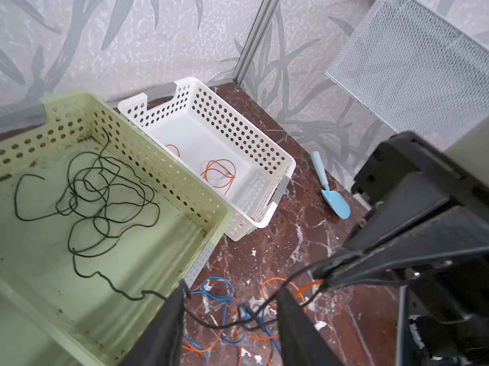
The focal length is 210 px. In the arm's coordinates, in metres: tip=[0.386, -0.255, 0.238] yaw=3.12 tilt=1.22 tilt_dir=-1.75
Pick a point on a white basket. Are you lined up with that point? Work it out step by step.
White basket: pixel (243, 126)
Spot straight below the gripper: (158, 343)
Error right in the image: about 0.094 m
Error up in the image: about 0.370 m
Image right, in the arm's axes = (cos(yaw), sin(yaw)) = (cos(3.12), sin(3.12)) = (-1.000, 0.022)
Image up, in the arm's axes = (-sin(yaw), cos(yaw)) = (-0.022, -1.000)
Move = error right * image right + error up * image up = 0.094 * (-1.000, 0.022) + 0.370 * (-0.022, -1.000) = (-0.102, -0.368) m
New position = tip + move = (0.386, -0.255) + (-0.102, -0.368) = (0.284, -0.623) m
Distance to move = sqrt((-0.102)^2 + (-0.368)^2) = 0.382 m
Lined up (within 0.02 m)? 0.382 >= 0.02, so no
